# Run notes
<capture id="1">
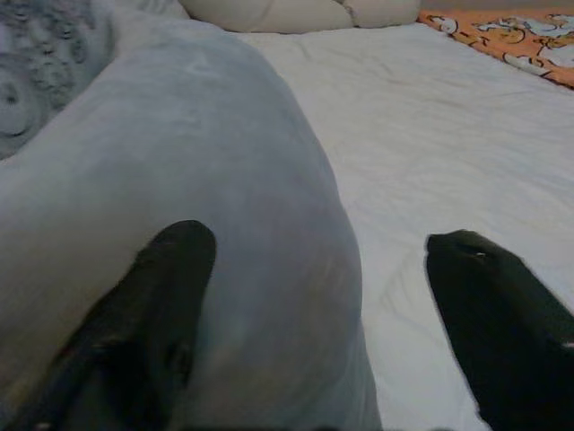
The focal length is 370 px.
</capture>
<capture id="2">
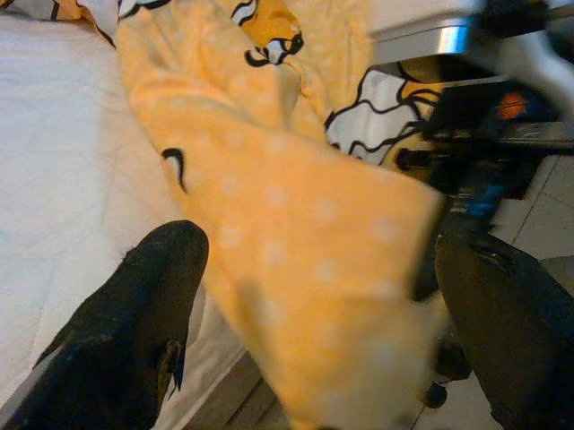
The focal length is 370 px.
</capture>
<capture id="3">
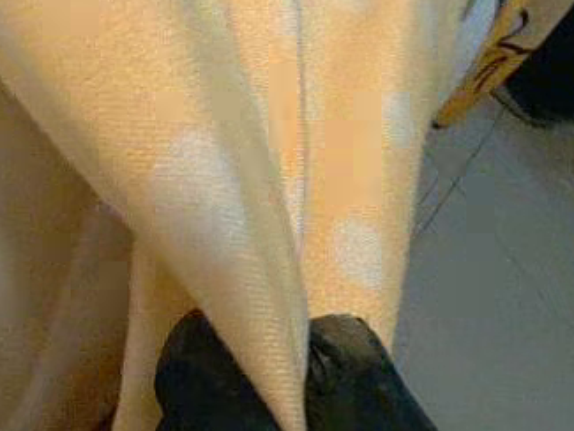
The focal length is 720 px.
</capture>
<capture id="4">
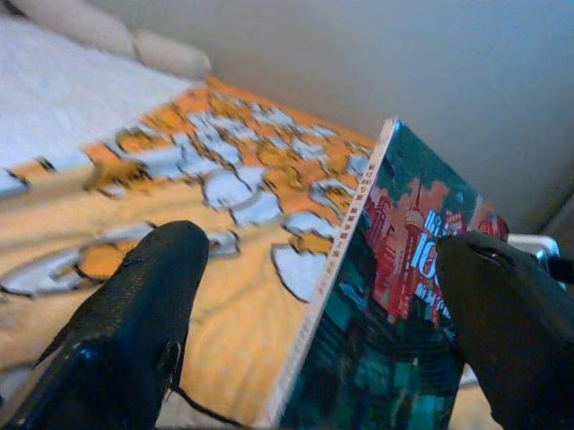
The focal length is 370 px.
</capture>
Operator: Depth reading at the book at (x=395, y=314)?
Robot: I'd say 23.0 centimeters.
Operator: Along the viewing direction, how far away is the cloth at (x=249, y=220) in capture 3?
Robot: 6.8 centimeters.
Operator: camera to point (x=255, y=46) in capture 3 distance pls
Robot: About 9.5 centimeters from the camera.
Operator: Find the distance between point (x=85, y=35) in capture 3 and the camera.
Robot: 6.5 centimeters.
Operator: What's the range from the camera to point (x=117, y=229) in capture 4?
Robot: I'd estimate 47.9 centimeters.
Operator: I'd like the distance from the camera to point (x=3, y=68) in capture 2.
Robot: 40.3 centimeters, roughly.
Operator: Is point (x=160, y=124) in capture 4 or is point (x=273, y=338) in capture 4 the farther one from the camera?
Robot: I think point (x=160, y=124) in capture 4.
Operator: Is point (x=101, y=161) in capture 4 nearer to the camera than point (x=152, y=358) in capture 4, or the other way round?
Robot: Closer: point (x=152, y=358) in capture 4
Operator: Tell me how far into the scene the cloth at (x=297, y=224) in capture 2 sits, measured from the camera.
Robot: About 17.2 centimeters from the camera.
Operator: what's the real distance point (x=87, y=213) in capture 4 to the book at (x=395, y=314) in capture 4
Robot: That's roughly 42.6 centimeters.
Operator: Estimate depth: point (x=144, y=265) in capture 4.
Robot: Close to 7.5 centimeters.
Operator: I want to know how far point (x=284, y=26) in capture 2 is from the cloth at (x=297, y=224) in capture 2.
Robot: That's roughly 31.6 centimeters.
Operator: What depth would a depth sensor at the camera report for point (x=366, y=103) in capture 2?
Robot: Estimated at 38.7 centimeters.
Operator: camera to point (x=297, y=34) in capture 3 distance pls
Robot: Around 10.4 centimeters.
